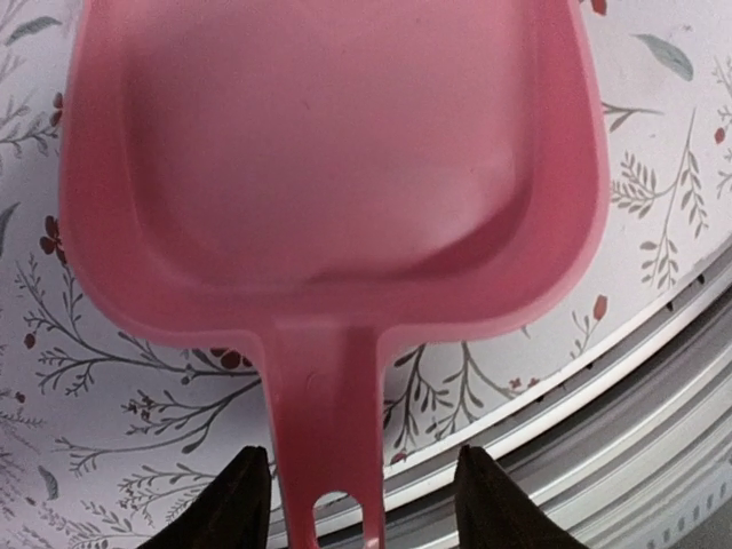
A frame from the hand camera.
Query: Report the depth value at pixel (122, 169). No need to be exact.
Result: 104 mm
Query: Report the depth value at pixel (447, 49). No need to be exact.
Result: 97 mm
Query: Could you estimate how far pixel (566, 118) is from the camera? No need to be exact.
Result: 98 mm
